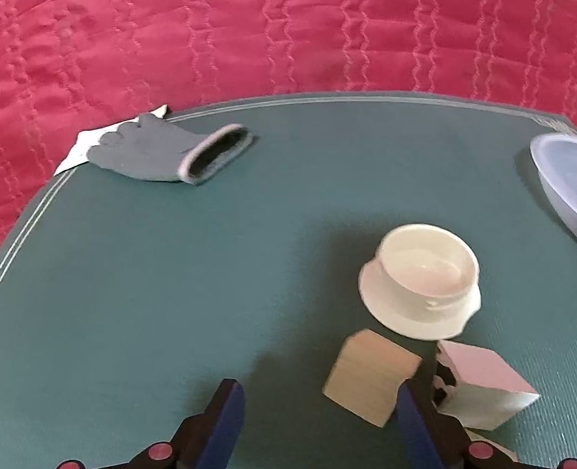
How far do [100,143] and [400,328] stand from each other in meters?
0.373

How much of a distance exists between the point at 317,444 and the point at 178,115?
42.4 centimetres

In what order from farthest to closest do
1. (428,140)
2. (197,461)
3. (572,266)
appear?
(428,140), (572,266), (197,461)

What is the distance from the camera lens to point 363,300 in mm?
159

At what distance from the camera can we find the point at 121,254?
208 millimetres

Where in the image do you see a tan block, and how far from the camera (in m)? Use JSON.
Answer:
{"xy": [370, 383], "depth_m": 0.109}

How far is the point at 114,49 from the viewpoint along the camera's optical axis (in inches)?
14.42

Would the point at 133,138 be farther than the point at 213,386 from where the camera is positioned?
Yes

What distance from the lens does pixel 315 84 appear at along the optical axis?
0.425m

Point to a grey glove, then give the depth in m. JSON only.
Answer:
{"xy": [167, 154], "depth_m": 0.285}

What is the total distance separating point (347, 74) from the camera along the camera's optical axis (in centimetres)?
41.6

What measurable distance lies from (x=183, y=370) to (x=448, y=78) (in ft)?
1.608

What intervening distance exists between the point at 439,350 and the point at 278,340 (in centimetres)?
7.2

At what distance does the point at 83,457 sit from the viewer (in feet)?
0.346

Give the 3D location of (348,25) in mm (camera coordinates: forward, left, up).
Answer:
(377, -69, 281)

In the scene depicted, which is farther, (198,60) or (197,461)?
(198,60)

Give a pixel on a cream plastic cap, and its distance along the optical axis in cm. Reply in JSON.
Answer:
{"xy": [422, 288], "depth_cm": 13.5}

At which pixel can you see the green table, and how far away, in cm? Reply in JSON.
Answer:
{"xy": [113, 327], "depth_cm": 16.1}

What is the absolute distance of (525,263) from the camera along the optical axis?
16.8 cm

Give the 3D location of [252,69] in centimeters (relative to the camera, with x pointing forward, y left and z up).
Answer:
(40.8, 5.2, 22.2)

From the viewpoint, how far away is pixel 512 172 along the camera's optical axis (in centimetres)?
25.4
